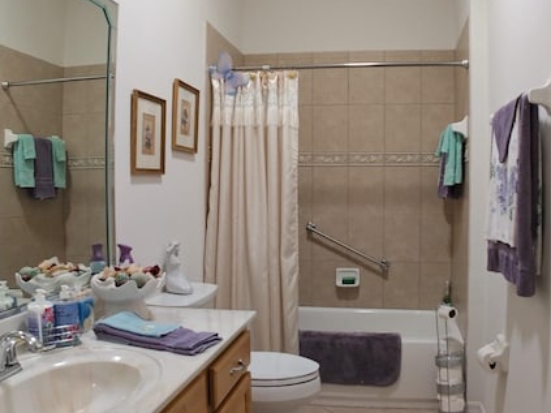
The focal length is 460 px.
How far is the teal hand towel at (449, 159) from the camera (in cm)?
290.8
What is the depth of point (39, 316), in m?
1.29
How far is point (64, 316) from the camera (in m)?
1.34
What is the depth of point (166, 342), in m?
1.32
